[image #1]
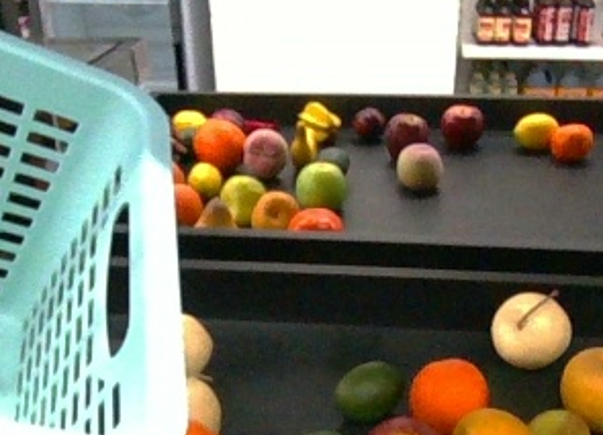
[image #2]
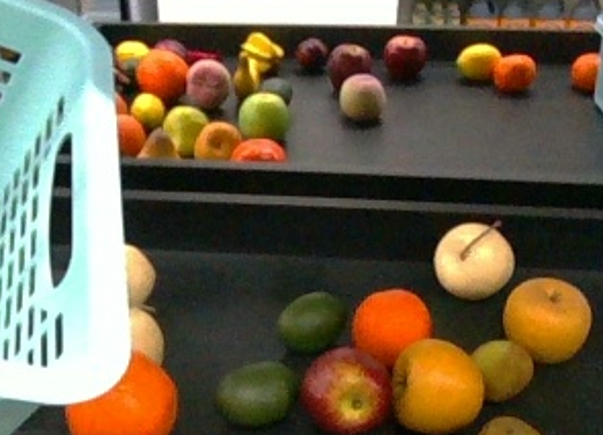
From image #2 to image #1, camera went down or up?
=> up
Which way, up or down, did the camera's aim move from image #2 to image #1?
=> up
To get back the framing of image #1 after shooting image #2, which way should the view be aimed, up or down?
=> up
